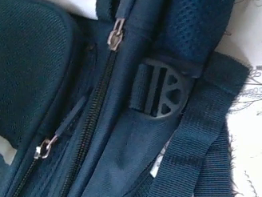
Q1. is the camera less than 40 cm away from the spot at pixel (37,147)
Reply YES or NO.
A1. YES

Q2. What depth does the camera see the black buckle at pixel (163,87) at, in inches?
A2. ~6.3 in

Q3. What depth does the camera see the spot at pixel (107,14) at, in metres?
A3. ~0.197 m

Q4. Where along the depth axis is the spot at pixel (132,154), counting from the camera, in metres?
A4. ~0.180 m

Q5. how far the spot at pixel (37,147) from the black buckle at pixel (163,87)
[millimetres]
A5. ~91 mm

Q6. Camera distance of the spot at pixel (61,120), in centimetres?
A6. ~20.7 cm

